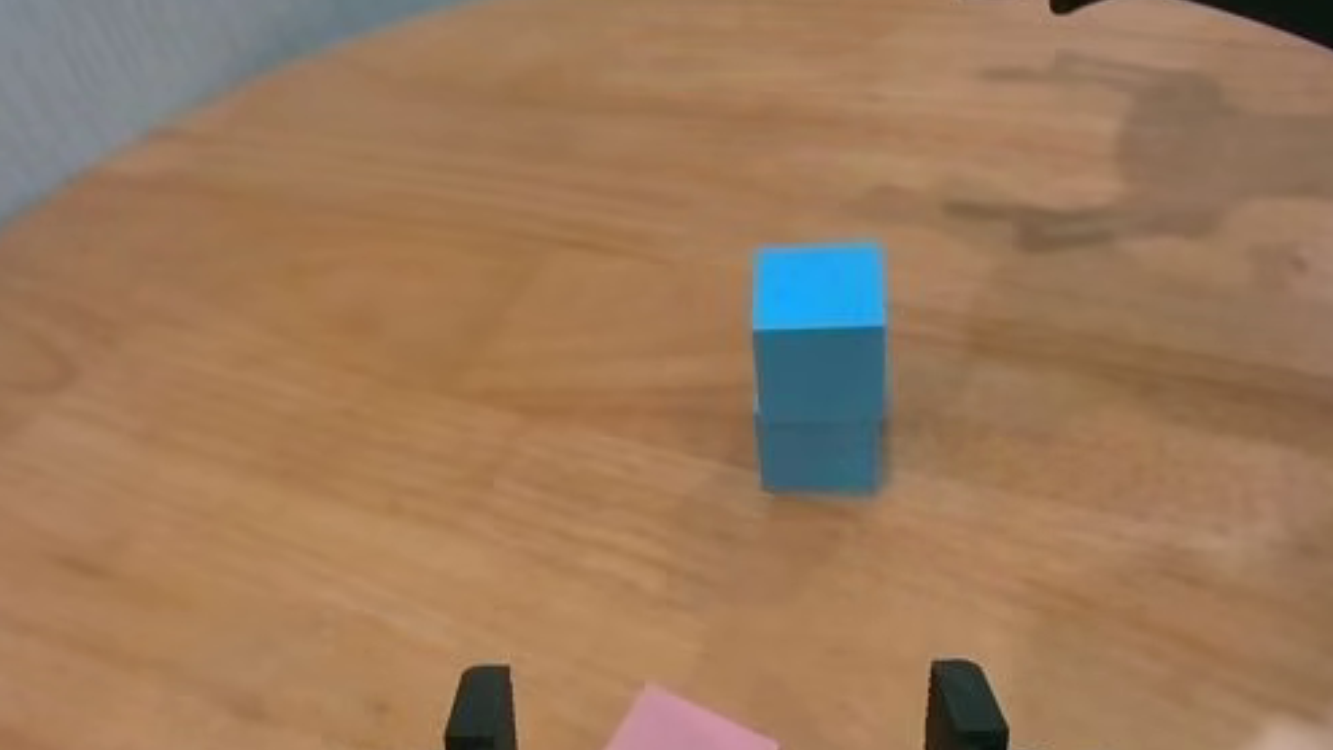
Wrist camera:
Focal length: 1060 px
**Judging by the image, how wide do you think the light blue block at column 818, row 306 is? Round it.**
3 cm

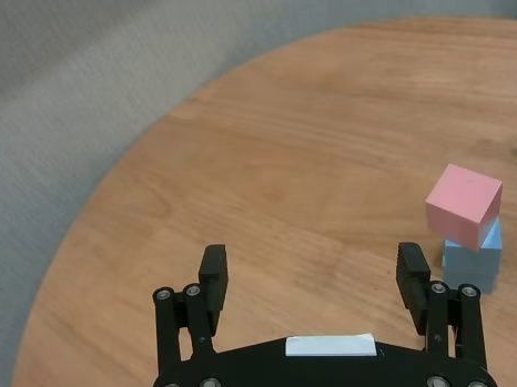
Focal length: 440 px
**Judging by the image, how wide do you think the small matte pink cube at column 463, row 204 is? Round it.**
4 cm

